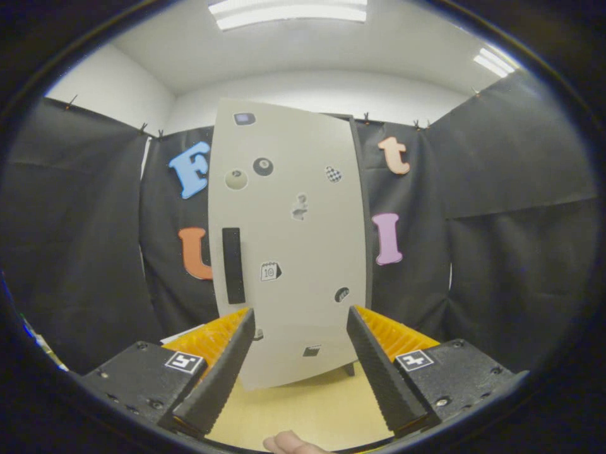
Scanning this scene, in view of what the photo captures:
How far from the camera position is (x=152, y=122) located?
1.082 m

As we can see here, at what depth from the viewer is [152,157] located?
0.865 m

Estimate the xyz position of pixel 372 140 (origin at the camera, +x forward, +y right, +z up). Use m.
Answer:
(1.105, 0.425, 0.600)

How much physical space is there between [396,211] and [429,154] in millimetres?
549

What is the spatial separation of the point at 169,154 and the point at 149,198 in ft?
0.994

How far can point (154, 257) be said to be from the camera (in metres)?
0.806

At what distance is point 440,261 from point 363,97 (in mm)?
1397

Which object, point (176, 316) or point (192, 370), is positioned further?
point (176, 316)

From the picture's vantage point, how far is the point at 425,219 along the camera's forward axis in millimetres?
1065

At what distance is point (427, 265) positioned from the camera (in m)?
1.037

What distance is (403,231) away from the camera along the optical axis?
105.7cm

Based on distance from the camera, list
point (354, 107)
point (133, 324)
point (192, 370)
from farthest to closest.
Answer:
point (354, 107) > point (133, 324) > point (192, 370)

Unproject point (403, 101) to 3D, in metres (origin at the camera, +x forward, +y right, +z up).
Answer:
(1.189, 0.800, 1.138)

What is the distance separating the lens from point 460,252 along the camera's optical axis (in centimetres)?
94.1

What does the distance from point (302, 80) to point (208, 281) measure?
5.696 feet

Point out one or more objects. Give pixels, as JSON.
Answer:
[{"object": "dark handle", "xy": [233, 265]}, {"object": "shut shoe cabinet door", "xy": [288, 246]}]

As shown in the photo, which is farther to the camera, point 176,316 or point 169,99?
point 169,99

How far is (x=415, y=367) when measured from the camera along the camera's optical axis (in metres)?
0.059
